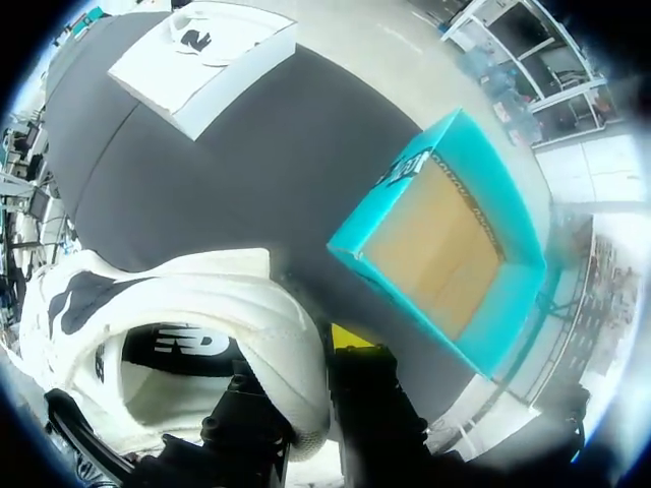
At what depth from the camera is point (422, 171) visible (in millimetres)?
369

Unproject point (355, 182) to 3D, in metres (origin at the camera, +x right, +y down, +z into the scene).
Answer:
(0.064, -0.112, 0.359)

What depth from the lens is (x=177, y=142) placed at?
313 mm

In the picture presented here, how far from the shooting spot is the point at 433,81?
368 mm

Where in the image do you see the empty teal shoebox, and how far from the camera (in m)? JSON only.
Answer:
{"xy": [449, 234], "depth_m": 0.385}

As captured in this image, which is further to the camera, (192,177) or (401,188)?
(192,177)

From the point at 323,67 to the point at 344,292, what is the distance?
46.0 centimetres

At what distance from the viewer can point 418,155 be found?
228 millimetres

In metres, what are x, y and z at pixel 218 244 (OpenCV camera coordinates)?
(-0.169, -0.004, 0.336)

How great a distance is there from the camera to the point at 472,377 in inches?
17.22

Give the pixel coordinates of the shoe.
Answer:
[204,334]

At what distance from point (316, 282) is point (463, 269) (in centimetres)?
32.4

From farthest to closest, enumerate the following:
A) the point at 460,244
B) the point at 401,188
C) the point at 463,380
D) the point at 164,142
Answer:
the point at 463,380 → the point at 460,244 → the point at 164,142 → the point at 401,188

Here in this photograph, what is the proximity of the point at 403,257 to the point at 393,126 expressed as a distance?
260 mm

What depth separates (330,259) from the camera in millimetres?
360

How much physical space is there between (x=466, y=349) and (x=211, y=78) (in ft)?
2.35

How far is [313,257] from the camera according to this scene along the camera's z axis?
357 millimetres

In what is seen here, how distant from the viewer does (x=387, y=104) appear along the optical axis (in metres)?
0.36

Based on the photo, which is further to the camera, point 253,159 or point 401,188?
point 253,159
